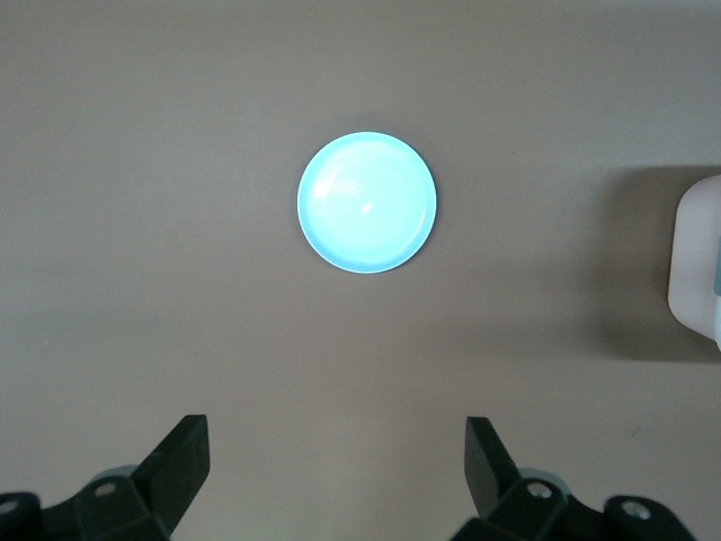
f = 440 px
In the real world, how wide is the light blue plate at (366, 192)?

18 centimetres

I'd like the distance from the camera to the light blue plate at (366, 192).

59 centimetres

